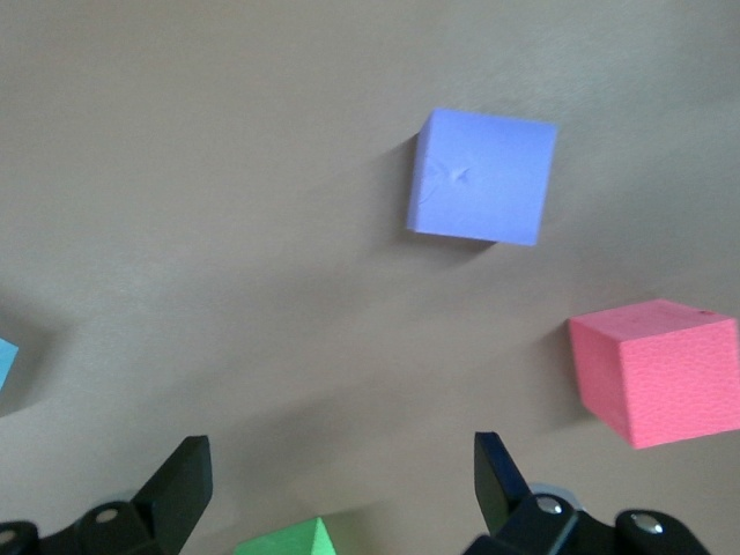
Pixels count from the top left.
Printing this photo line by line beginning at the top, would the green block located at (306, 538) start printing earlier than the pink block located at (656, 361)? Return JSON.
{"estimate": "no"}
In a mirrored copy of the camera image, which side of the green block located at (306, 538) would the pink block located at (656, 361) appear on: left or right? Return JSON.
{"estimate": "left"}
Which direction should the green block located at (306, 538) be nudged, left or right, to bring it sideways toward the pink block located at (656, 361) in the picture? Return JSON.
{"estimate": "right"}
If a banner gradually covered the image from the top down, which of the green block located at (306, 538) or the pink block located at (656, 361) would be hidden first? Return JSON.
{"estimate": "the pink block"}
